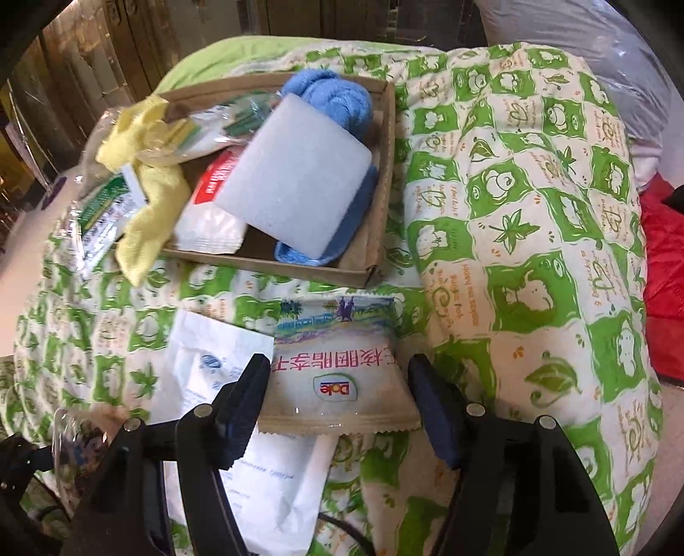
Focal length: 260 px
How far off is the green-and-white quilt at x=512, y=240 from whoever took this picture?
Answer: ~11.8cm
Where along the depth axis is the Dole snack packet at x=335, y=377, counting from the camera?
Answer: ~10.5cm
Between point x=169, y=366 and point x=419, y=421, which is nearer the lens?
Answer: Point x=419, y=421
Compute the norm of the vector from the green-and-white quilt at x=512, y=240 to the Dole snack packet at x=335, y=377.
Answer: ~11.4cm
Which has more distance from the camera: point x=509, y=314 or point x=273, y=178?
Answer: Point x=273, y=178
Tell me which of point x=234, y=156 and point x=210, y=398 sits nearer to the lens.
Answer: Point x=210, y=398
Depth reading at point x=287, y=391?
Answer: ~10.1cm
